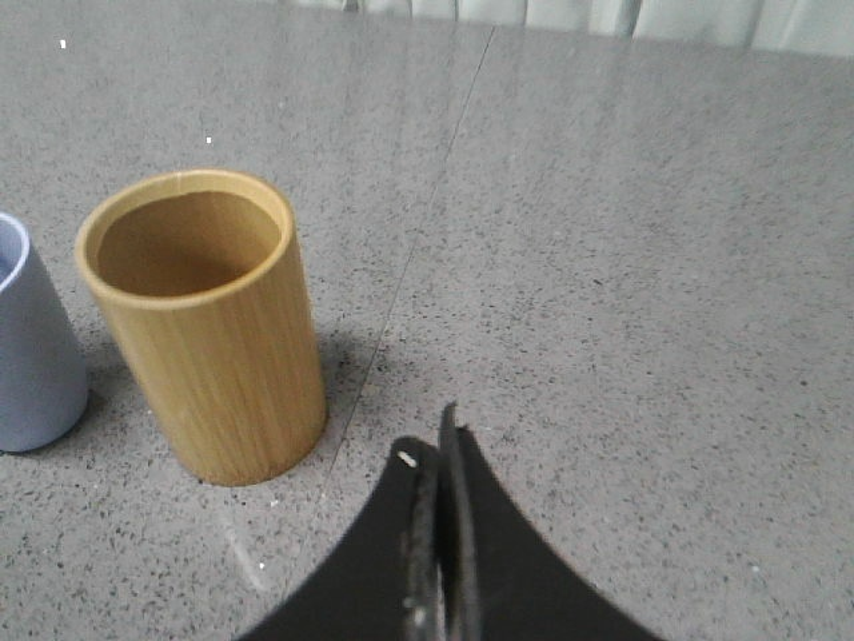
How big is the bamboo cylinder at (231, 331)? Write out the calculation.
Physical size ≈ 14.7 cm
Edges: (154, 176), (296, 461)
Size in the image = √((296 − 154)² + (461 − 176)²) = 318 px
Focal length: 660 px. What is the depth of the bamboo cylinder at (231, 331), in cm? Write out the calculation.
Depth = focal length × physical size / size in the image = 660 × 14.7 / 318 = 30.5 cm
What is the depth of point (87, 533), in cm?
30.4
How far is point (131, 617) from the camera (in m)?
0.279
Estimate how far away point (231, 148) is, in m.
0.523
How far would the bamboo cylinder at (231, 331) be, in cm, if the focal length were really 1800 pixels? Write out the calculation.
Depth = focal length × physical size / size in the image = 1800 × 14.7 / 318 = 83.2 cm
